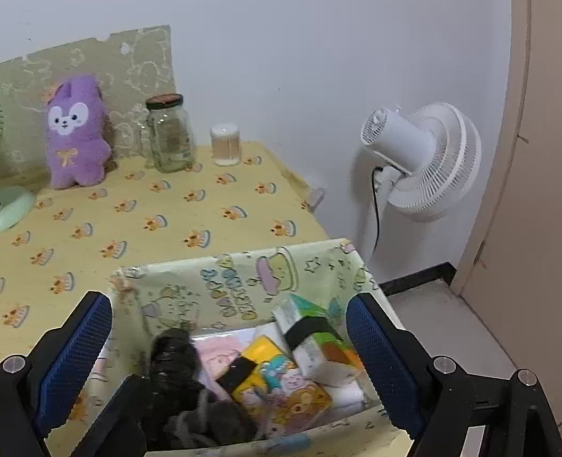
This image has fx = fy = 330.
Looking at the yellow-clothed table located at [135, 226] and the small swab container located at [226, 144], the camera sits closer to the yellow-clothed table.
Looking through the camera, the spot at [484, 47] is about 771 mm away.
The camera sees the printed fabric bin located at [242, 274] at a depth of 259 mm.
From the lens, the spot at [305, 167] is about 822 mm away.
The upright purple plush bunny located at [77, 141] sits 505 mm from the camera.
